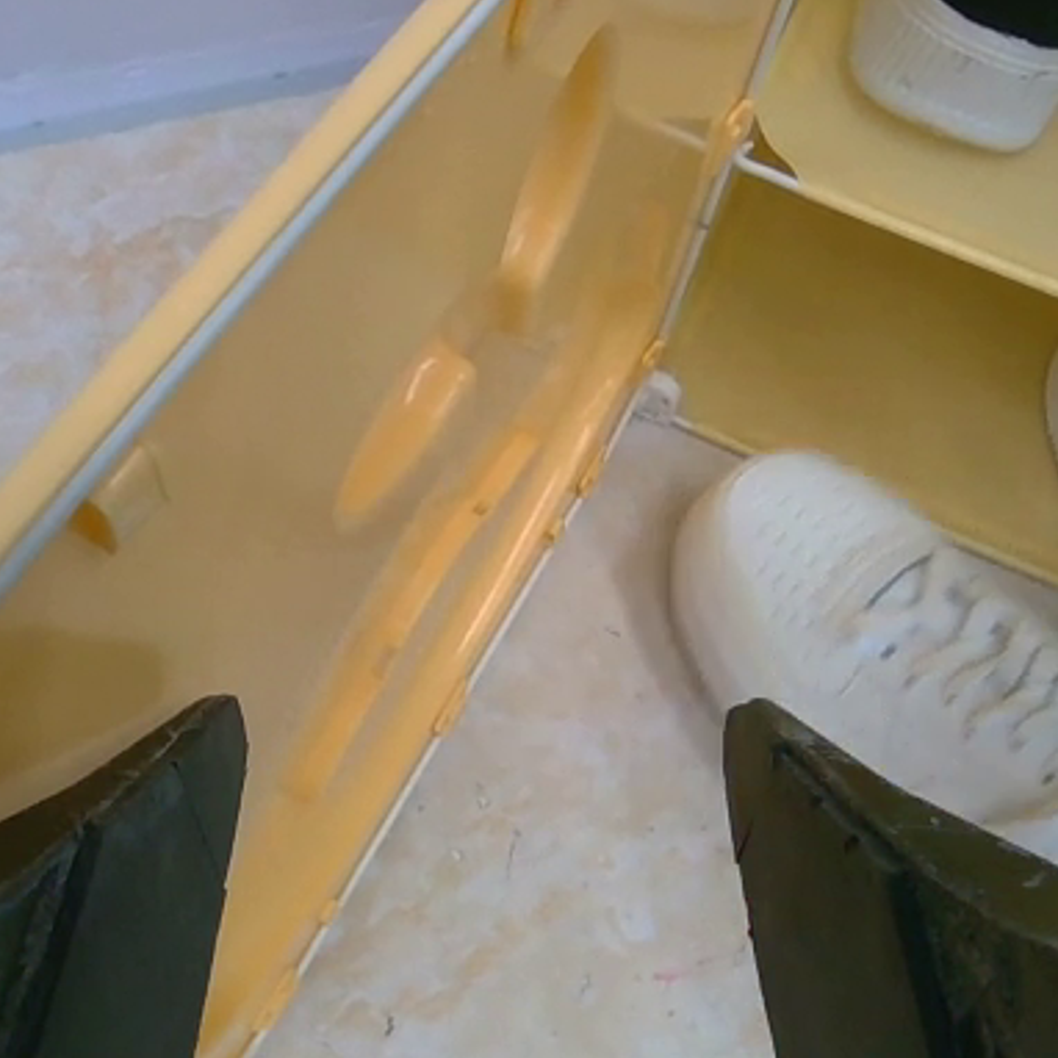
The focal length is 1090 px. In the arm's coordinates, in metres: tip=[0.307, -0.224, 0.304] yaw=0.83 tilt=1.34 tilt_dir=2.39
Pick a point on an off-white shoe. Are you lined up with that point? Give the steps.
Off-white shoe: at (826, 602)
Going straight down, the gripper lands at: (443, 985)
Offset right in the image ~ 0.137 m
Offset up in the image ~ 0.126 m
Image right, in the arm's axes = (cos(yaw), sin(yaw)) = (cos(0.83), sin(0.83)) = (0.675, 0.738)
Image up, in the arm's axes = (-sin(yaw), cos(yaw)) = (-0.738, 0.675)
Move = offset right * image right + offset up * image up = 0.137 * (0.675, 0.738) + 0.126 * (-0.738, 0.675) = (-0.001, 0.186) m
Target = tip + move = (0.307, -0.224) + (-0.001, 0.186) = (0.306, -0.038) m
Length of the move = sqrt((-0.001)**2 + 0.186**2) = 0.186 m
Lined up (within 0.02 m)? 0.186 >= 0.02, so no
